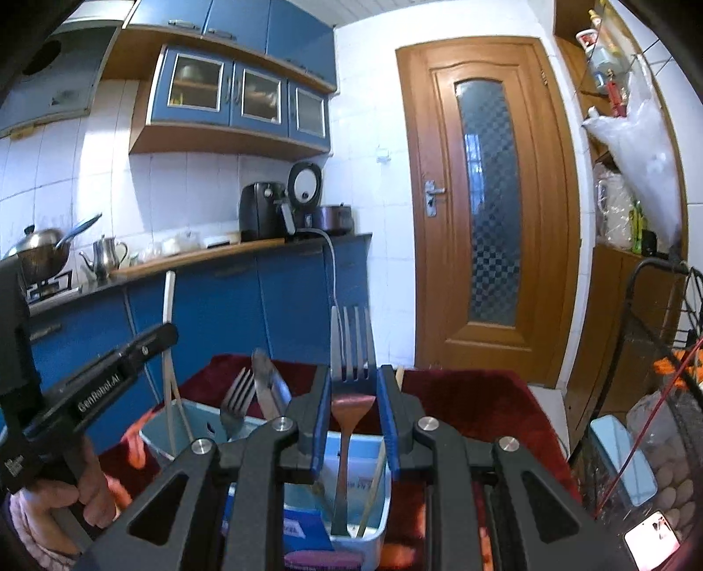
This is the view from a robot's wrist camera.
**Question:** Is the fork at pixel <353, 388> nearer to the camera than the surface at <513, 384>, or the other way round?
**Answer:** the fork at pixel <353, 388>

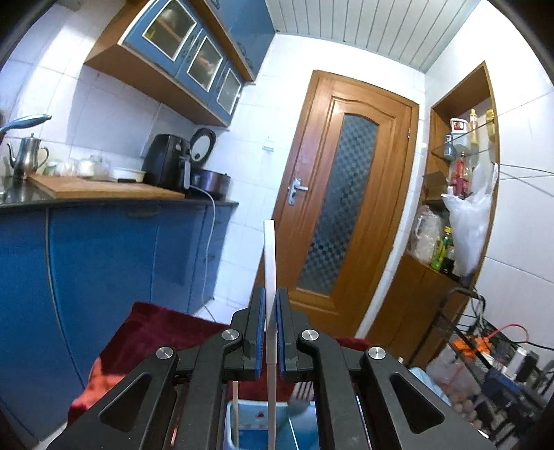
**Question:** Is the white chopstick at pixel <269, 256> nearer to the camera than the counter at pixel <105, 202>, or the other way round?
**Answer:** the white chopstick

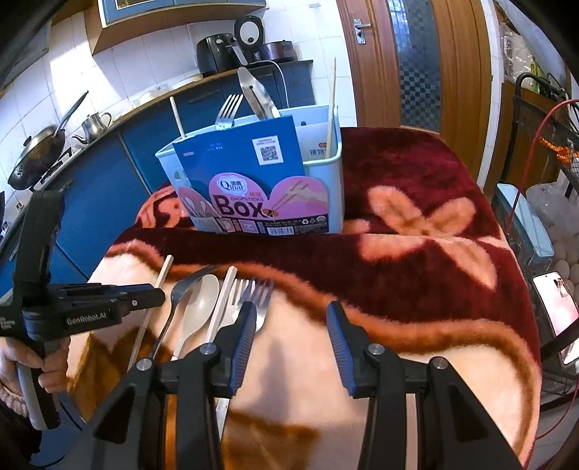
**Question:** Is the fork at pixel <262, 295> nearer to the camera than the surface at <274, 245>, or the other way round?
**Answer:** the fork at pixel <262, 295>

